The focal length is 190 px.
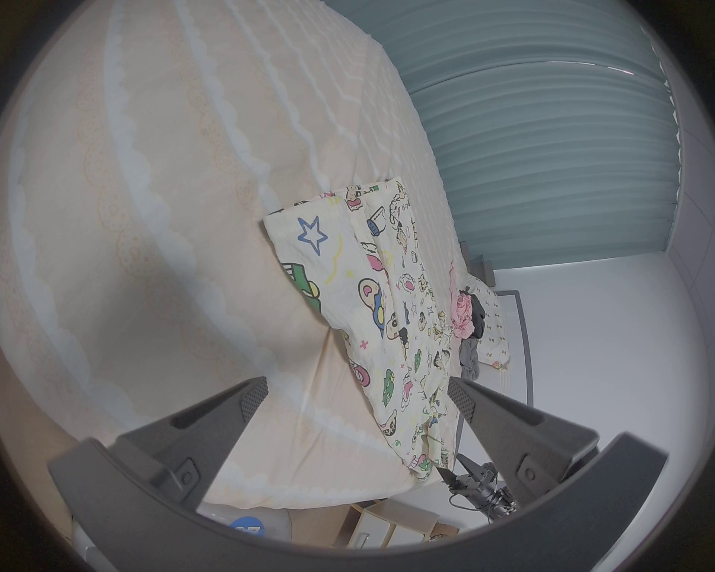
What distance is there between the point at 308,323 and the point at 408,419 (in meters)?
0.264

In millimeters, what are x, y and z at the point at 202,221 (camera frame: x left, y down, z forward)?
(89, -38, 91)

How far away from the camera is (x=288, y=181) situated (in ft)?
0.482

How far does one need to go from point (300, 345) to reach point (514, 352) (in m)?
1.525

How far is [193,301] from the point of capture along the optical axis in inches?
3.36

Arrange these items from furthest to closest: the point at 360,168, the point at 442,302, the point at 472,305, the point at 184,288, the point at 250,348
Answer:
the point at 472,305, the point at 442,302, the point at 360,168, the point at 250,348, the point at 184,288

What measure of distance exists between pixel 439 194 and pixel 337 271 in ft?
3.082

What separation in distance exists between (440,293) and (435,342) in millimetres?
171

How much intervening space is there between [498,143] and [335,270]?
153.9 cm

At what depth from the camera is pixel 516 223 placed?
1250 mm

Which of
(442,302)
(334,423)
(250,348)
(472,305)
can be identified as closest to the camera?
(250,348)

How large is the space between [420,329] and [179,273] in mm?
384

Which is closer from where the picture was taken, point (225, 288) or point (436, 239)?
point (225, 288)

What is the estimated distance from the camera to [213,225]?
96 mm

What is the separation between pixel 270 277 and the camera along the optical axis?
12.8 centimetres

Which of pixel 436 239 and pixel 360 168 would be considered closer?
pixel 360 168

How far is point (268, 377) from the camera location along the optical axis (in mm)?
117

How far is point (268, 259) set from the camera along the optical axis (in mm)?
127

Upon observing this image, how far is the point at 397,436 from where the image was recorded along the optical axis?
24.7cm

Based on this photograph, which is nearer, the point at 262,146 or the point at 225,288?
the point at 225,288

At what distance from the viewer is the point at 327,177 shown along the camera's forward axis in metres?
0.188

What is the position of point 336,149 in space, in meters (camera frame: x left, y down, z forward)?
(0.024, -0.163, 0.199)

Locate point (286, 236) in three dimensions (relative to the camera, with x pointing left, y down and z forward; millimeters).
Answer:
(46, -33, 122)
